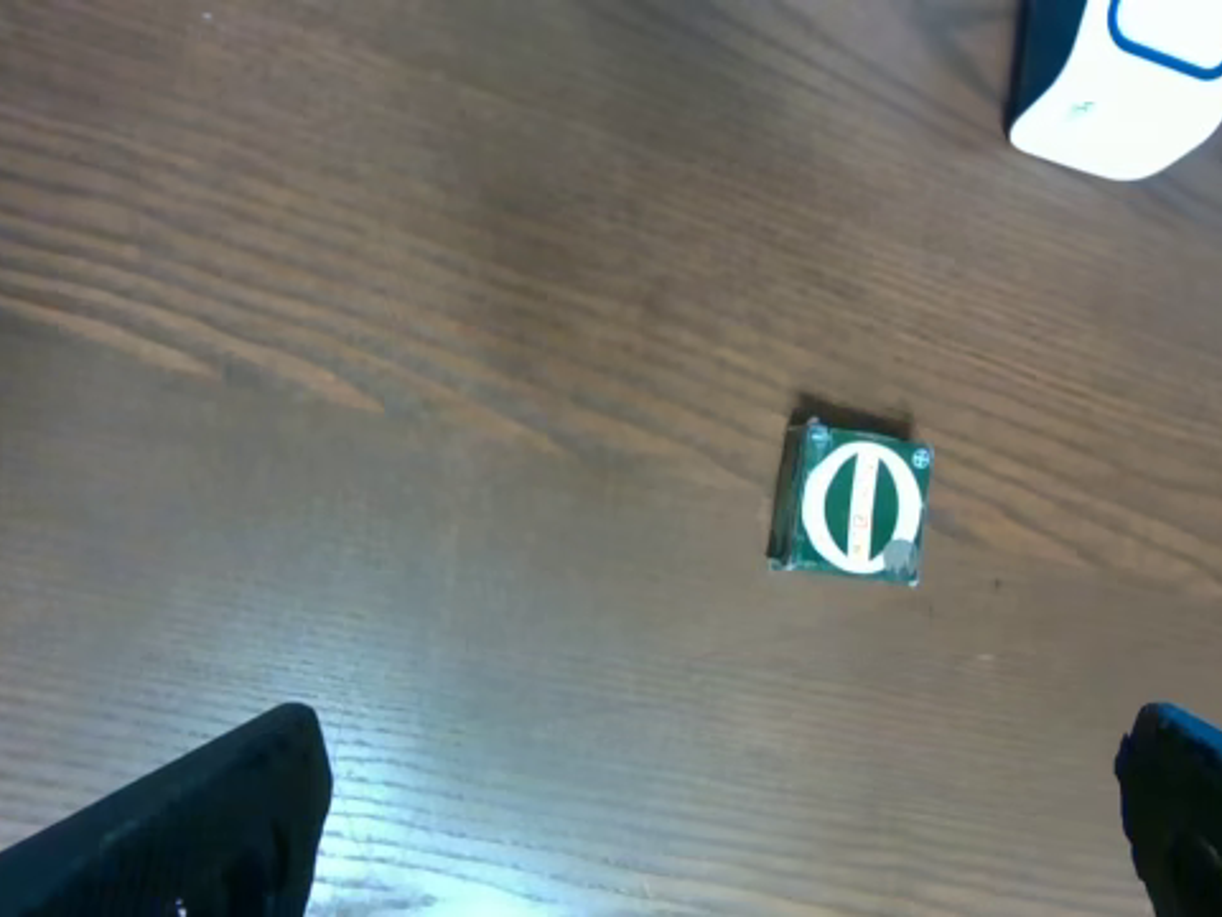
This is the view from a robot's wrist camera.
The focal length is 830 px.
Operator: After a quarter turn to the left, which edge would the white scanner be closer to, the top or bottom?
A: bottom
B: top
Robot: B
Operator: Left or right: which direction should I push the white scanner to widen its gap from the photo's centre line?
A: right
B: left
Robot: A
